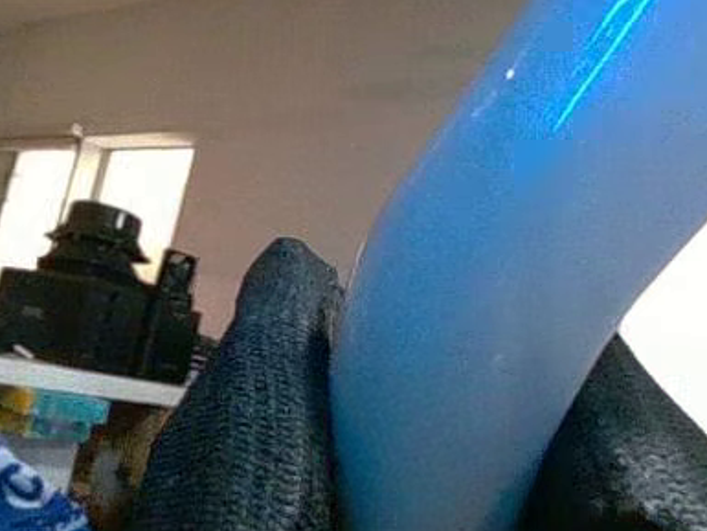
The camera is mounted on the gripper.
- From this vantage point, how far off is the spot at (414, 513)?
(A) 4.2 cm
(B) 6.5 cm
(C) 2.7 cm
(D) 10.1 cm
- B
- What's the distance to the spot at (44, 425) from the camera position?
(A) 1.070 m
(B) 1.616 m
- A
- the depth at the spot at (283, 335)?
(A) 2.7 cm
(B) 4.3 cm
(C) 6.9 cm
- C
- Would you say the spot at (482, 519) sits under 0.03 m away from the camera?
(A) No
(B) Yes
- A
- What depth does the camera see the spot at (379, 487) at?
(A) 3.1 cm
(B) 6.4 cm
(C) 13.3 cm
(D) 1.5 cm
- B
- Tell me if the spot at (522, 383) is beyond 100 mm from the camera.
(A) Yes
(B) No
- B
